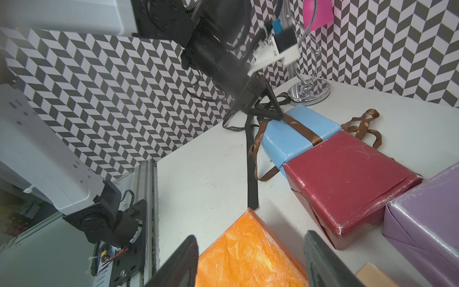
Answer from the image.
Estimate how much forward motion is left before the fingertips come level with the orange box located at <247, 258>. 0.065 metres or so.
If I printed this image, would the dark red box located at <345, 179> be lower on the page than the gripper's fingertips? No.
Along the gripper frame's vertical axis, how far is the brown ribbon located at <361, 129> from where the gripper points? The gripper's vertical error to the brown ribbon located at <361, 129>, expressed in its own frame, is 0.046 metres down.
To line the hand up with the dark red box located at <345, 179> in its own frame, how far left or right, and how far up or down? To center the dark red box located at <345, 179> on the tool axis, the gripper moves 0.153 metres right and 0.058 metres down.
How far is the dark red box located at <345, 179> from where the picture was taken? It's about 0.240 metres away.
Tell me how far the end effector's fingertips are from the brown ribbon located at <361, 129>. The fingertips are 0.418 metres from the brown ribbon located at <361, 129>.
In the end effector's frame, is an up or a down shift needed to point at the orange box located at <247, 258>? For pointing at the orange box located at <247, 258>, the required vertical shift in the gripper's own frame is down.
